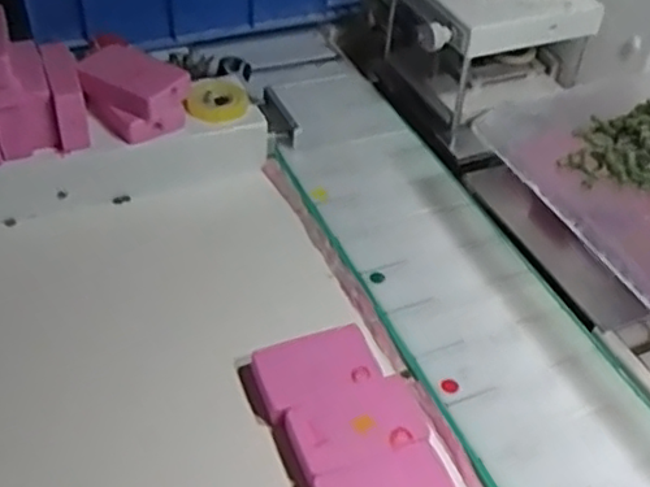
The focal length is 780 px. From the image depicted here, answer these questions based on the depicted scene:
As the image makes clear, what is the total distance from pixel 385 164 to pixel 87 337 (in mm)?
263

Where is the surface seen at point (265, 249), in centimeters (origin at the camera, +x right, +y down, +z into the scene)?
(-4.7, 0.5, 62.5)

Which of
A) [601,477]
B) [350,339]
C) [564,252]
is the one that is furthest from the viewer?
[564,252]

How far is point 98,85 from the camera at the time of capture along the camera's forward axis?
53.0 cm

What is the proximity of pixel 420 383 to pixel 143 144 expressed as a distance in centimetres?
25.1

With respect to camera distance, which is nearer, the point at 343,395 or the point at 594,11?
the point at 343,395

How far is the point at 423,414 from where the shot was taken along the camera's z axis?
0.436 m

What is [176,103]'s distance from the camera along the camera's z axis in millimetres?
543

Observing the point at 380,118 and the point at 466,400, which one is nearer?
the point at 466,400

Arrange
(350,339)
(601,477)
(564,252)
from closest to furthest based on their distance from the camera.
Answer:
(601,477), (350,339), (564,252)

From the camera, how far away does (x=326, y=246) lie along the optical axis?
1.792 ft

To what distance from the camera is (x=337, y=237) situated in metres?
0.546

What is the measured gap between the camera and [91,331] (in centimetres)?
60.1

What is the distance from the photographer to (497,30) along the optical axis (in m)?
0.582

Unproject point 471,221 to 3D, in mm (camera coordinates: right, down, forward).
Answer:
(108, -16, 571)

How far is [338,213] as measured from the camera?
56.2cm

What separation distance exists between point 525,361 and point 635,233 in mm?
101

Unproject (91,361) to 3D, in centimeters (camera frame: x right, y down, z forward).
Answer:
(-17.9, 9.1, 60.9)

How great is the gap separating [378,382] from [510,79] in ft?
1.108

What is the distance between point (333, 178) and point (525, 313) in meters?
0.178

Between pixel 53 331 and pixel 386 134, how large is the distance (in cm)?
29.9

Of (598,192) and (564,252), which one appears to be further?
(564,252)

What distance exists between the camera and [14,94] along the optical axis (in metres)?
0.480
